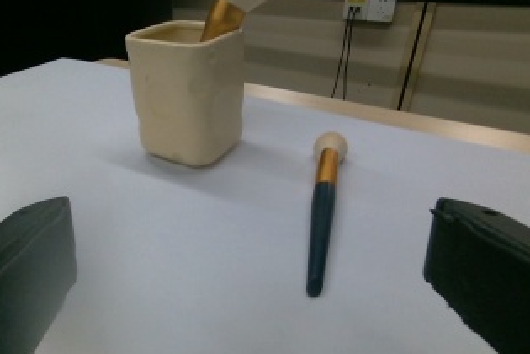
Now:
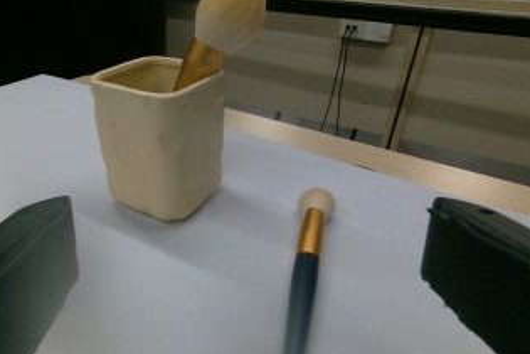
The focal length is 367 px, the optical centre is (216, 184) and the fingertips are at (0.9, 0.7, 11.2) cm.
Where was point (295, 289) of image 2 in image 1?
[315, 214]
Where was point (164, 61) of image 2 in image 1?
[187, 25]
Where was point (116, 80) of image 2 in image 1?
[149, 37]
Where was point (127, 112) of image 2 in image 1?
[160, 63]
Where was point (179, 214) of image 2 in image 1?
[206, 159]
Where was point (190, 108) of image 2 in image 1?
[217, 58]
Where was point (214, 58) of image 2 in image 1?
[235, 15]
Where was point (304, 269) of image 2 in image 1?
[323, 195]
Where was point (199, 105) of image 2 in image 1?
[223, 56]
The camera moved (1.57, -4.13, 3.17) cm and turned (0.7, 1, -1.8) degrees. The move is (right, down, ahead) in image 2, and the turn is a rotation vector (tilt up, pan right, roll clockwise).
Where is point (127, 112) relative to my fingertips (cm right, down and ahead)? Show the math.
Same point in image 1: (160, 63)
Lens distortion: small
With the camera's turn undone = (160, 63) rotated by (-0.7, -1, 1.8) degrees = (157, 66)
Parallax in y = 66 - 112 = -46 px
Pixels from centre = 66 - 184 = -118 px
Depth = (focal length * move down - pixels from centre * move ahead) / parallax = (367 * (-4.13) - (-118) * 3.17) / (-46) = (-1515.71 - (-374.06)) / (-46) = -1141.65 / (-46) = 24.8 cm
Right of the camera = (x - centre x) * depth / focal length = (127 - 216) * 24.8 / 367 = -6.0 cm
Down from the camera = (y - centre y) * depth / focal length = (112 - 184) * 24.8 / 367 = -4.9 cm
From the fingertips = (right, down, depth) - fingertips = (-6.0, -4.9, 24.8) - (0.9, 0.7, 11.2) = (-6.9, -5.6, 13.6) cm
Would the fingertips close on that exact spot? no
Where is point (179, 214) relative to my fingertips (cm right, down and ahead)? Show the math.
Same point in image 1: (206, 159)
Lens distortion: small
With the camera's turn undone = (206, 159) rotated by (-0.7, -1, 1.8) degrees = (200, 163)
Parallax in y = 163 - 214 = -51 px
Pixels from centre = 163 - 184 = -21 px
Depth = (focal length * move down - pixels from centre * move ahead) / parallax = (367 * (-4.13) - (-21) * 3.17) / (-51) = (-1515.71 - (-66.57)) / (-51) = -1449.14 / (-51) = 28.4 cm
Right of the camera = (x - centre x) * depth / focal length = (179 - 216) * 28.4 / 367 = -2.9 cm
Down from the camera = (y - centre y) * depth / focal length = (214 - 184) * 28.4 / 367 = 2.3 cm
From the fingertips = (right, down, depth) - fingertips = (-2.9, 2.3, 28.4) - (0.9, 0.7, 11.2) = (-3.8, 1.6, 17.2) cm
Would the fingertips close on that exact spot? no
